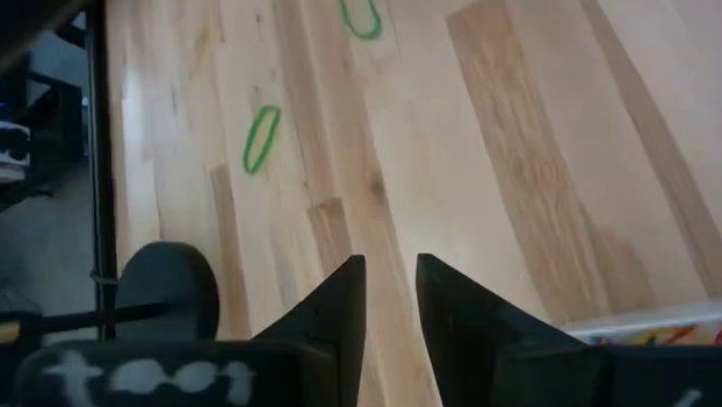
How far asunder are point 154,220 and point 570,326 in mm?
463

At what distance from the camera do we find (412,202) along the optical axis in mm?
308

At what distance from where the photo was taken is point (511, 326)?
6.5 cm

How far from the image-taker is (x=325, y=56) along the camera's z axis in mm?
371

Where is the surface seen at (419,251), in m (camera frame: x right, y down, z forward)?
(0.047, 0.038, 0.300)

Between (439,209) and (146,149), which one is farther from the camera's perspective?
(146,149)

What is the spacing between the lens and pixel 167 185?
1.539 ft

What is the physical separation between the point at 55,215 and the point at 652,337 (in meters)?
3.085

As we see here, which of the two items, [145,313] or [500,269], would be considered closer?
[500,269]

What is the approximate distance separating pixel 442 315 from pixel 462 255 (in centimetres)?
21.0

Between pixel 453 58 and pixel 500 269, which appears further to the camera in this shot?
pixel 453 58

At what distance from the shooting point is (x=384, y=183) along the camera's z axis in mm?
322

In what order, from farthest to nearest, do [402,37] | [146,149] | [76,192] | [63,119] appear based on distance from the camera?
[76,192]
[63,119]
[146,149]
[402,37]

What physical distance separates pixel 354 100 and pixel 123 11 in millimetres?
476

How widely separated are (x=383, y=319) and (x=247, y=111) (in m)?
0.266

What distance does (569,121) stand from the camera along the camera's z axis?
0.259 meters

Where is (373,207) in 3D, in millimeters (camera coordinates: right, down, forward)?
(11, 4, 325)

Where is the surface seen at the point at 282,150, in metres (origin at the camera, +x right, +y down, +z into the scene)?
(-0.080, -0.054, 0.383)

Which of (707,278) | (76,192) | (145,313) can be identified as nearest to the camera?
(707,278)

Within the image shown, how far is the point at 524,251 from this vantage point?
0.263 m

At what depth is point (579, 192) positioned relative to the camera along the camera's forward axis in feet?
0.822

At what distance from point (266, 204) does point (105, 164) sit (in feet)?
1.036

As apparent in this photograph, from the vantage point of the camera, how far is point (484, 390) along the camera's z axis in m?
0.063
